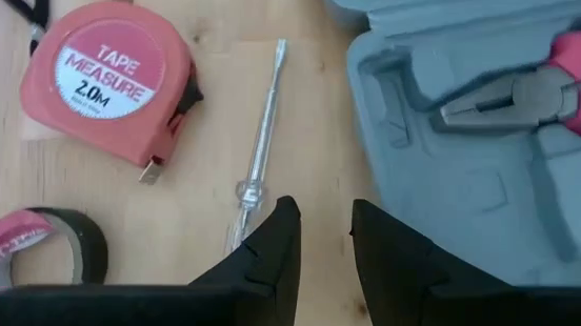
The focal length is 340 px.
Estimate the distance between the camera and pixel [302, 103]. In millimeters, please. Roughly is fine. Answer: Somewhere near 148 millimetres.
Could you estimate how far pixel [291, 266] is from the camera? In millimeters, please. Roughly is fine. Answer: Maybe 72 millimetres.
Any idea how far pixel [291, 266] is from pixel [302, 103]? In millimeters, please. Roughly is fine. Answer: approx 89 millimetres
Where along the depth axis is pixel [499, 269], counting from the camera? In millimeters, please. Roughly is fine. Answer: It's 120 millimetres away.
Based on this photo, what's the distance between pixel [499, 269] and pixel [24, 125]? In millimeters, please. Roughly is fine. Answer: The distance is about 195 millimetres.
Based on this photo, what's the distance between pixel [62, 19] and pixel [124, 273]? In millimeters, please. Roughly is fine. Answer: They're about 101 millimetres apart.
So how far away from us is pixel [24, 125] in this picture? In millimeters, please. Roughly is fine. Answer: Its depth is about 144 millimetres.
What's the range from the camera to pixel [240, 109]? In millimeters, please. Roughly is fine. Answer: It's roughly 147 millimetres from the lens.
